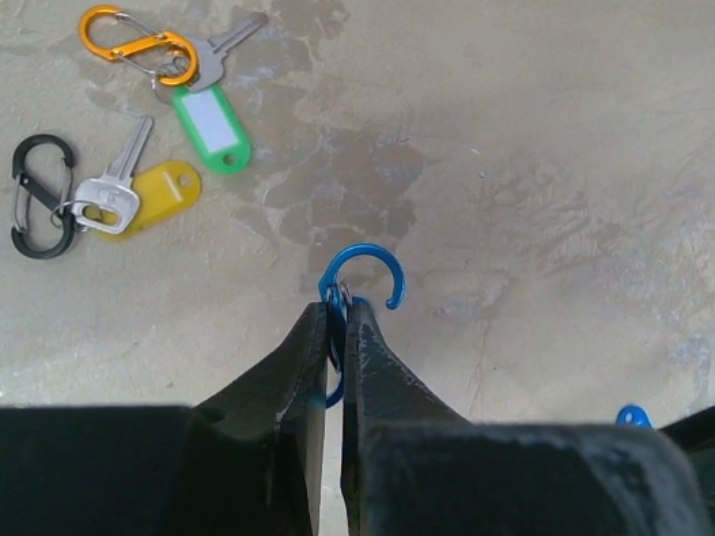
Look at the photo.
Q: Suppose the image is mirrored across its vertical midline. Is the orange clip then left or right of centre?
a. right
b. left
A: a.
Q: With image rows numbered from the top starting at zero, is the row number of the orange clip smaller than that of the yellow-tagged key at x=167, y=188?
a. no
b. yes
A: b.
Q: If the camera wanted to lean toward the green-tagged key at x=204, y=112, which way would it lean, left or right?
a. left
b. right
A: a.
